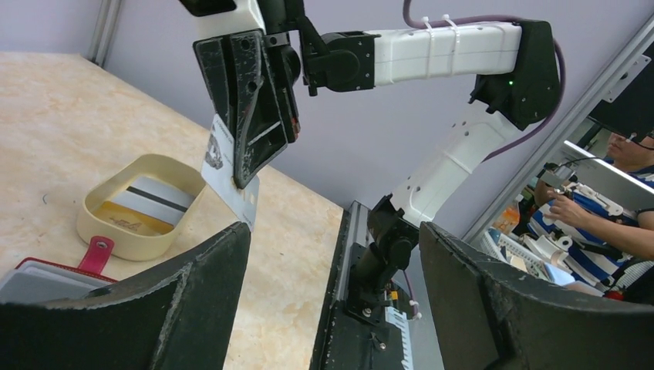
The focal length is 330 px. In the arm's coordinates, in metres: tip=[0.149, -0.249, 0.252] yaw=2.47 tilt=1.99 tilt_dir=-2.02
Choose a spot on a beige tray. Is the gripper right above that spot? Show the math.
Beige tray: at (137, 247)
Going straight down, the gripper lands: below the image
Error right in the image: about -0.132 m
Error up in the image: about 0.179 m
Image right, in the arm's axes = (cos(yaw), sin(yaw)) = (cos(2.47), sin(2.47)) = (-0.783, 0.622)
Image up, in the arm's axes = (-sin(yaw), cos(yaw)) = (-0.622, -0.783)
Move = error right * image right + error up * image up = -0.132 * (-0.783, 0.622) + 0.179 * (-0.622, -0.783) = (-0.008, -0.222) m
Goal = tip + move = (0.149, -0.249) + (-0.008, -0.222) = (0.141, -0.471) m
Distance to move = sqrt((-0.008)^2 + (-0.222)^2) = 0.222 m
Lined up (within 0.02 m)? 0.222 >= 0.02, so no
